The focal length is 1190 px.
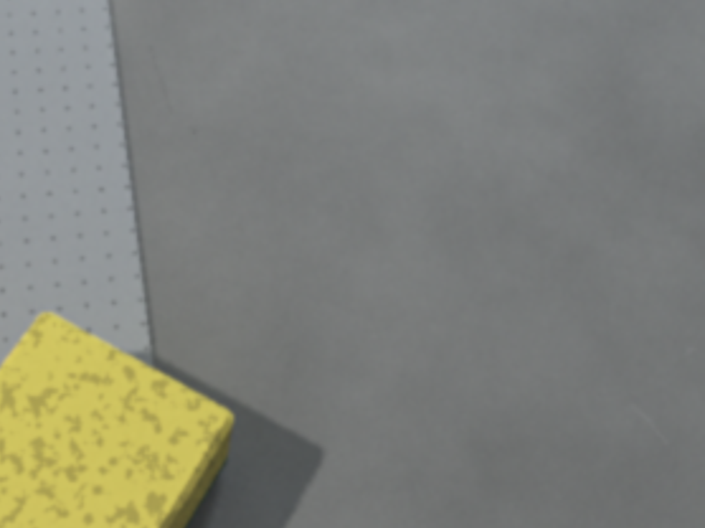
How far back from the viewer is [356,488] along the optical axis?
1.204ft

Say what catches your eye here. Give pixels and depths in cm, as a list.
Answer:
- sponge (36, 516): 31.1 cm

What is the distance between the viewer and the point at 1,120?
40.8 centimetres

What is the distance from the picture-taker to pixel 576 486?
0.38m

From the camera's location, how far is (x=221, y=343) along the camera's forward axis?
0.38 meters

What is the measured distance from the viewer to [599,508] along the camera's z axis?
37.5 centimetres

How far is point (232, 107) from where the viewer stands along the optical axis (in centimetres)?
42.6
